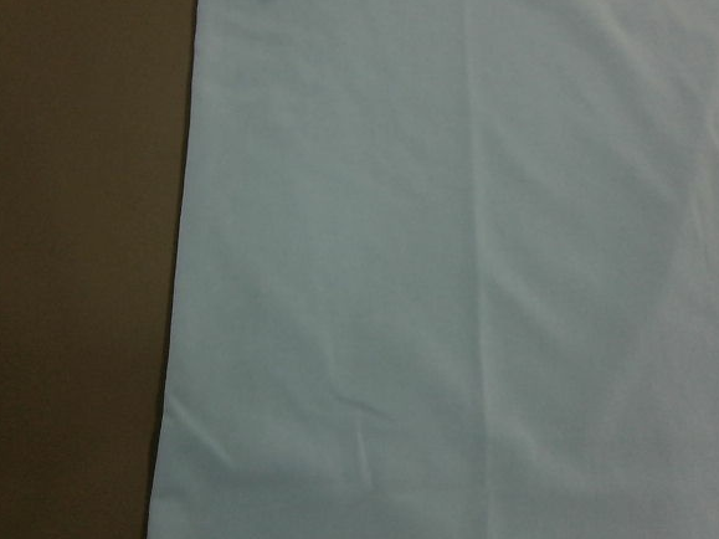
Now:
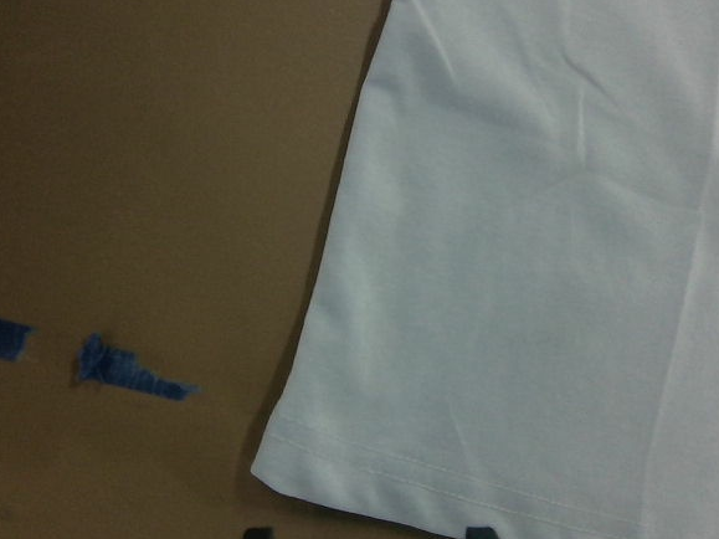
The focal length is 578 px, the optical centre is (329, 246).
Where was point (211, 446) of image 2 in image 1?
out of view
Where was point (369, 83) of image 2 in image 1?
[156, 499]
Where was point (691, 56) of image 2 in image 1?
[452, 344]
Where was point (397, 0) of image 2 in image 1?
[168, 409]
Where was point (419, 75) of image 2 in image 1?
[201, 471]
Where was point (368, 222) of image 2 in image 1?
out of view
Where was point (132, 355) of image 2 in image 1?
out of view
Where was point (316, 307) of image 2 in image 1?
out of view
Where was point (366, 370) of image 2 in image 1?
out of view
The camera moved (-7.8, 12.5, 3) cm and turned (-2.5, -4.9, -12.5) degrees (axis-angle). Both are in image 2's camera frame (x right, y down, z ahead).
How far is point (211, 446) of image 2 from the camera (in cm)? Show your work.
In image 1: out of view, so can't triangulate
Depth by eye ~ 17.1 cm
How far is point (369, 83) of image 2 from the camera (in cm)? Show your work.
In image 1: (156, 499)
Lens distortion: small
Without the rotation = (156, 499) rotated by (2.5, 4.9, 12.5) degrees = (165, 428)
Disparity in y = 428 - 83 = 345 px
Pixels from centre = 428 - 246 = 182 px
Depth = (focal length * move down - pixels from centre * move ahead) / disparity = (578 * 12.5 - 182 * 3) / 345 = (7225 - 546) / 345 = 6679 / 345 = 19.4 cm
